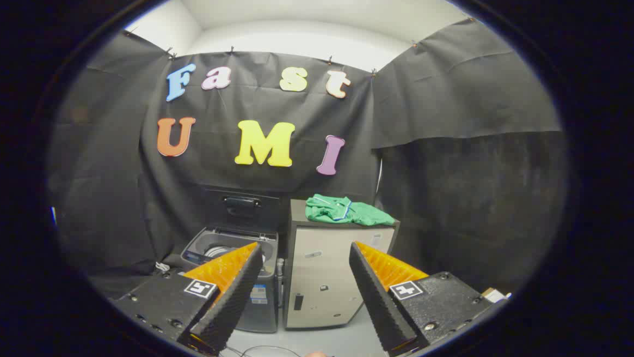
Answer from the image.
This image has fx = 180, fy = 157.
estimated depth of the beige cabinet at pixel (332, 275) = 60 centimetres
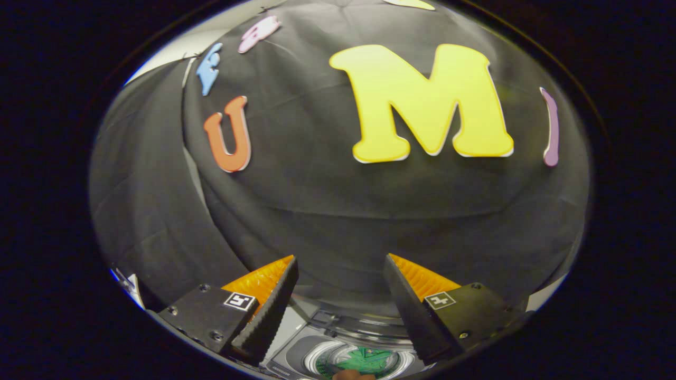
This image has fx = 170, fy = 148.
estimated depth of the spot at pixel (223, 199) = 65 centimetres
